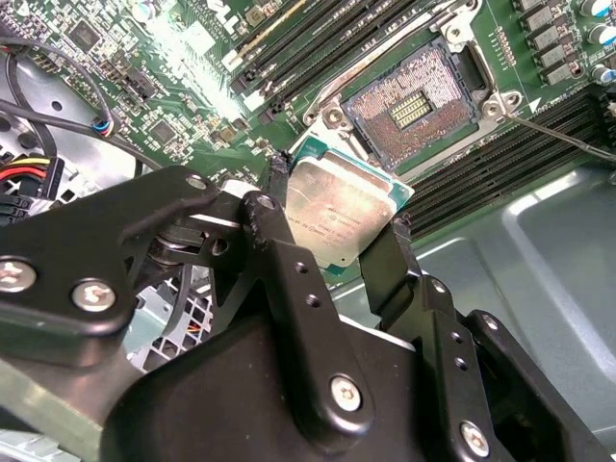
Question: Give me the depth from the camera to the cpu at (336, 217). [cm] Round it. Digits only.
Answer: 15

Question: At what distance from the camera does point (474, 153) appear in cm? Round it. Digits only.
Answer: 22

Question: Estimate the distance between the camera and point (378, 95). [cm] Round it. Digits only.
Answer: 20

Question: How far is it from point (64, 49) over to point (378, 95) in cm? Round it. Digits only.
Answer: 16

